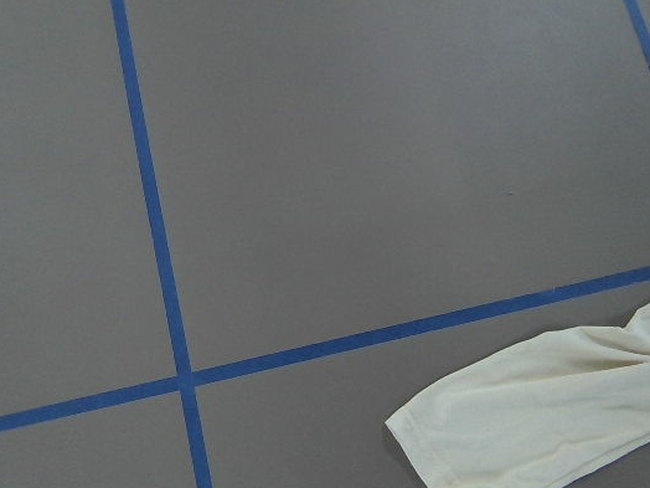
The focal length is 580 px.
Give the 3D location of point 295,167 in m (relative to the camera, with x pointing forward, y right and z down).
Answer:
(0.427, -0.022, -0.057)

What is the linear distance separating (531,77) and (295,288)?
24.5cm

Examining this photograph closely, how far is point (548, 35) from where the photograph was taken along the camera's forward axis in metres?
0.461

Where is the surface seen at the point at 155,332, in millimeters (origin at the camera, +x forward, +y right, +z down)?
(396, -117, 61)

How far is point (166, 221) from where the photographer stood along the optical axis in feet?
1.355

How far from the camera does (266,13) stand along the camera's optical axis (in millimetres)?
453

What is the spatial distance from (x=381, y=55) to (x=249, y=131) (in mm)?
119

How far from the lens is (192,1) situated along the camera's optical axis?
0.452 m

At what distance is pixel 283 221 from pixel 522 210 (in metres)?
0.176

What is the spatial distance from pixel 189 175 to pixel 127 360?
138 mm

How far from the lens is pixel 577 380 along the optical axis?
1.294 feet

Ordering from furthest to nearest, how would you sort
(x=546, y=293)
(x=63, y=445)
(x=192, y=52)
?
(x=192, y=52), (x=546, y=293), (x=63, y=445)

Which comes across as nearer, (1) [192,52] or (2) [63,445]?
(2) [63,445]

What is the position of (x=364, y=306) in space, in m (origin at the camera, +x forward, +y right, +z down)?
(0.407, 0.028, 0.044)

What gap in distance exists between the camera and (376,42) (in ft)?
1.485

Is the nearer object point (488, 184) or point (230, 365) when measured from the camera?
point (230, 365)

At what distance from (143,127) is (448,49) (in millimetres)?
241

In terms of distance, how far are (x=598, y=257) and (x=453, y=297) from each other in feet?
0.367

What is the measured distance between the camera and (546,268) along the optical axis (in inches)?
16.52

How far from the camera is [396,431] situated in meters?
0.382

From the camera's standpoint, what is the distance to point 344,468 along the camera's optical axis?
0.382 metres

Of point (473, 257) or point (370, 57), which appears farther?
point (370, 57)

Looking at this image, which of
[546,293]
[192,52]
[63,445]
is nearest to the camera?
[63,445]
